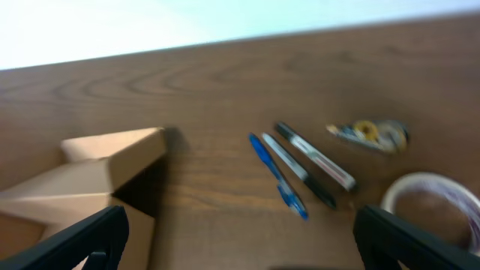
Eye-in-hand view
the box located at <65, 194> left-right relation to gripper: Left
fingers to the blue pen located at <290, 199> forward along the gripper's pointing direction: 16.9 centimeters
the box located at <65, 194> approach-axis distance ahead of gripper: 14.4 centimeters
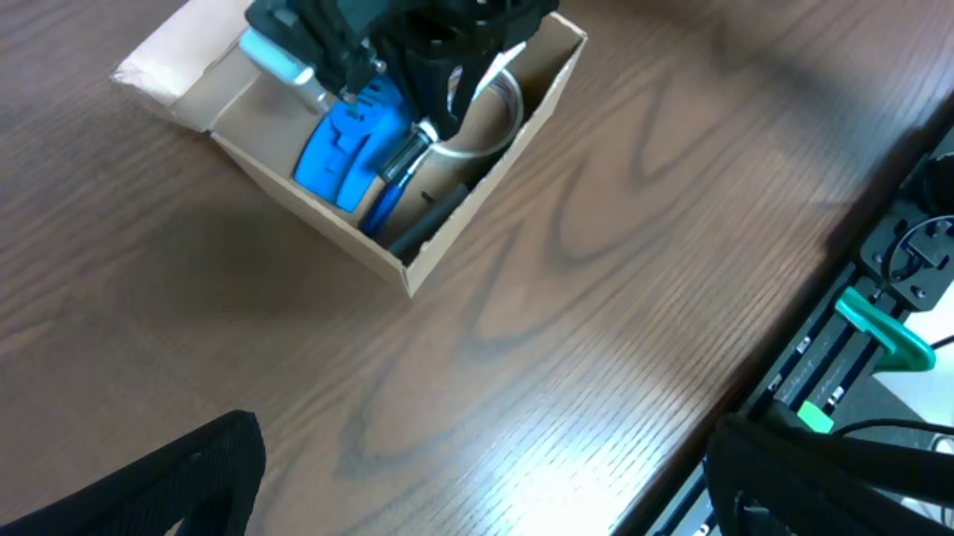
the box located at <187, 73> left-right relation to gripper: Left
fingers to the box located at <187, 73> forward along the gripper's pointing direction: 32.2 centimeters
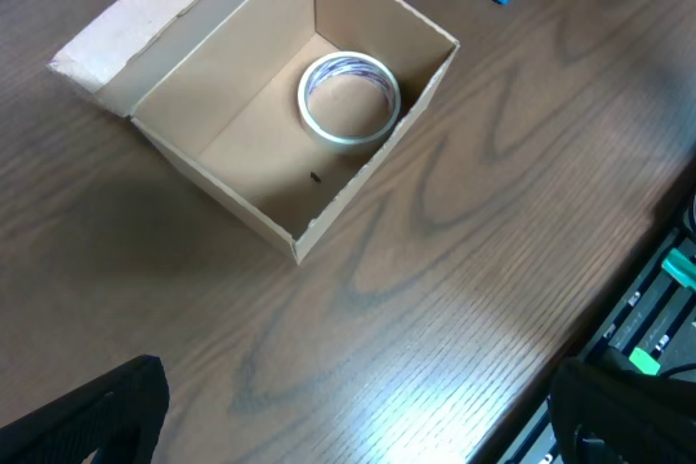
the box located at <192, 65> left-right relation to gripper: Left
fingers to the box located at <192, 65> forward along the gripper's pointing direction: 24.1 centimeters
